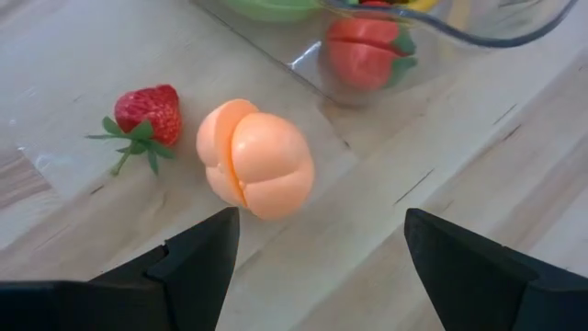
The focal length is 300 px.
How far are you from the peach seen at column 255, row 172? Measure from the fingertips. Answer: 41 mm
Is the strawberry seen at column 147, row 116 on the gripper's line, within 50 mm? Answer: Nope
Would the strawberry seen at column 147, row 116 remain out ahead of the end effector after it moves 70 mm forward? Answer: Nope
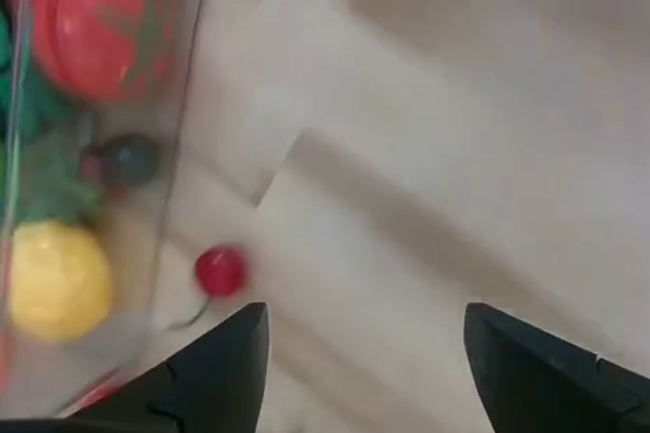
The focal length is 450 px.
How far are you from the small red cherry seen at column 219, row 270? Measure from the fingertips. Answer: 104 mm
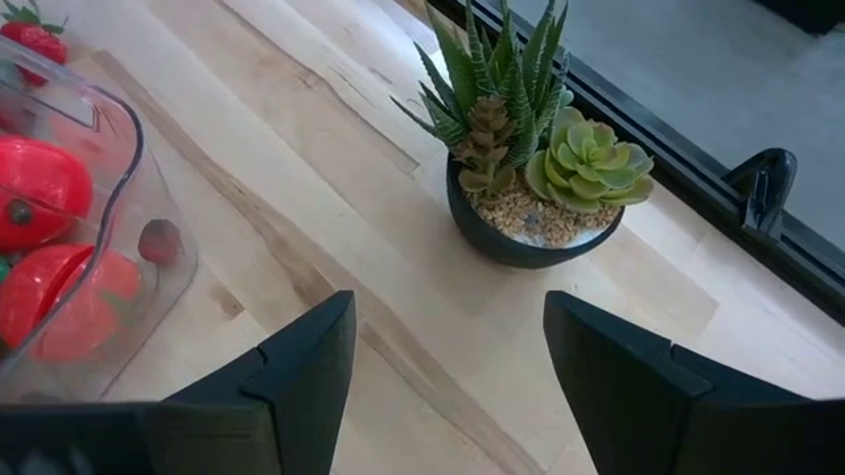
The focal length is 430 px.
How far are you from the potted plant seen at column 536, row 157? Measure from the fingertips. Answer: 138 mm
